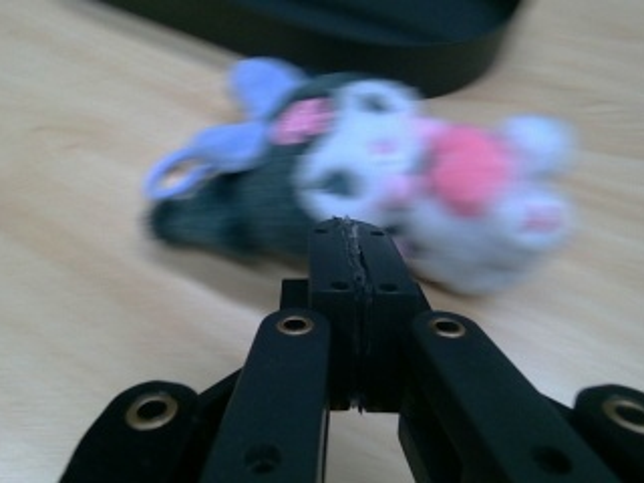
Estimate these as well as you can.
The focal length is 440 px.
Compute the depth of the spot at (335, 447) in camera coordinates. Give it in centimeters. 12.7 centimeters.
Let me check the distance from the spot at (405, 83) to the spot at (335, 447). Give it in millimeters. 159 millimeters.
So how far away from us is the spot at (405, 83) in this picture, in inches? 8.1 inches.
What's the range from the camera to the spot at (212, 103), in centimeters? 20.6 centimeters.
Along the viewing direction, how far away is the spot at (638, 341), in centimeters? 15.2 centimeters.
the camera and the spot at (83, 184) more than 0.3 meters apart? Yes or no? No.
